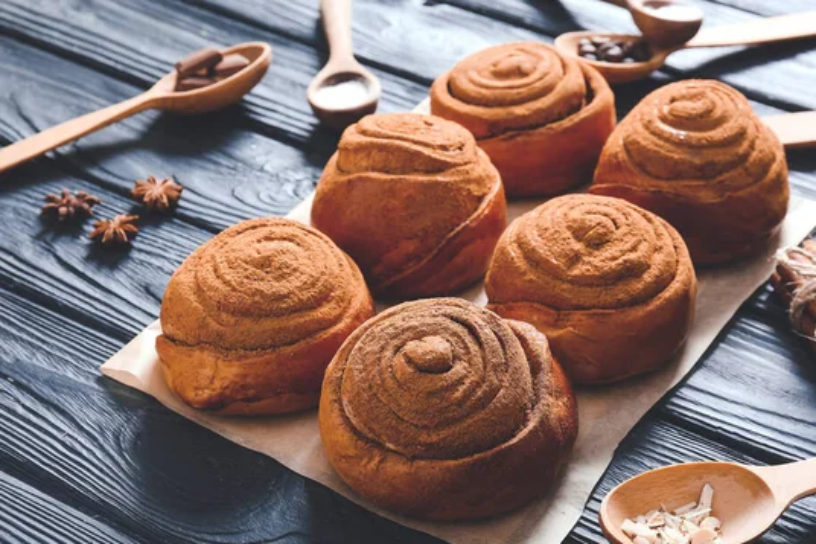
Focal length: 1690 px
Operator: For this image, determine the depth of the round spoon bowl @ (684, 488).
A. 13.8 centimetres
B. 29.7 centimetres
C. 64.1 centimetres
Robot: C. 64.1 centimetres
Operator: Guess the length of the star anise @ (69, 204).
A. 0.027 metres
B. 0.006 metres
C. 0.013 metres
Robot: A. 0.027 metres
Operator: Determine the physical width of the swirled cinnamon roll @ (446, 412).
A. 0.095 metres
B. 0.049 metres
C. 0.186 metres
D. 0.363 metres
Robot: A. 0.095 metres
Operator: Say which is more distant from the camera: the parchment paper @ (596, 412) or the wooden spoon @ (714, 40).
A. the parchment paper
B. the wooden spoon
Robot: B. the wooden spoon
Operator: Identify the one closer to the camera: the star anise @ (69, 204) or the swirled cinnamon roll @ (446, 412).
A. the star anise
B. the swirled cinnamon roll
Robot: B. the swirled cinnamon roll
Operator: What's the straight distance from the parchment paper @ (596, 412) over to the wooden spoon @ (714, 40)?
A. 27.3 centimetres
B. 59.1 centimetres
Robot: A. 27.3 centimetres
